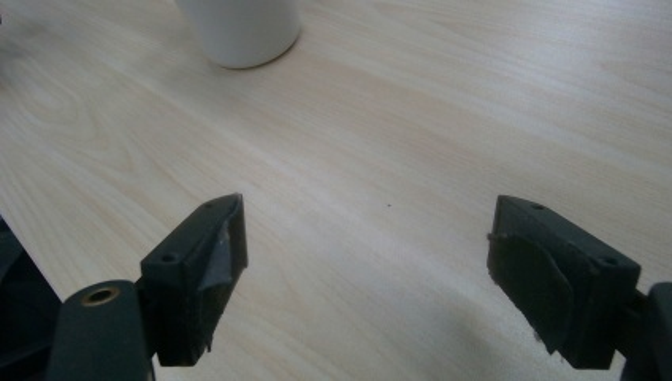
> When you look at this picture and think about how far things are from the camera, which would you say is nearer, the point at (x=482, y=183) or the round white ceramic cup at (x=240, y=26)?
point at (x=482, y=183)
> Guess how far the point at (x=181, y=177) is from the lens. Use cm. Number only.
18.6
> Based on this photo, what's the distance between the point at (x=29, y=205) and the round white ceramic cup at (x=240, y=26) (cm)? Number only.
15.8
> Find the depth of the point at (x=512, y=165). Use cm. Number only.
16.0
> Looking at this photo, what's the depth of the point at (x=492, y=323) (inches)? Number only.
4.9
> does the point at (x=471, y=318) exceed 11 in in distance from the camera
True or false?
false
